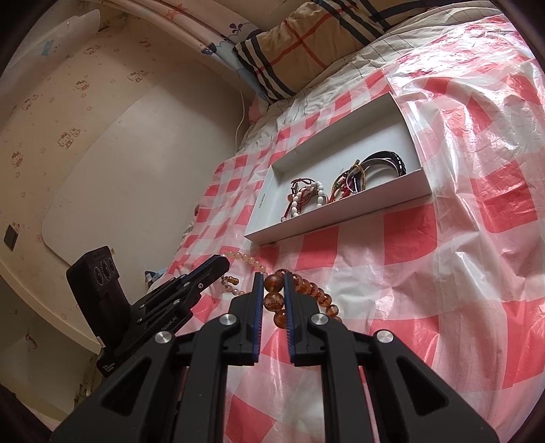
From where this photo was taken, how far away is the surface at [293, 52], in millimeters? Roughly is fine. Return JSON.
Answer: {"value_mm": 649}
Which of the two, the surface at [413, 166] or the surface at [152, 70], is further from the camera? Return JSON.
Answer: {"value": "surface at [152, 70]"}
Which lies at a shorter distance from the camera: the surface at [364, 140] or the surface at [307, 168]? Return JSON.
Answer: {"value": "surface at [364, 140]"}
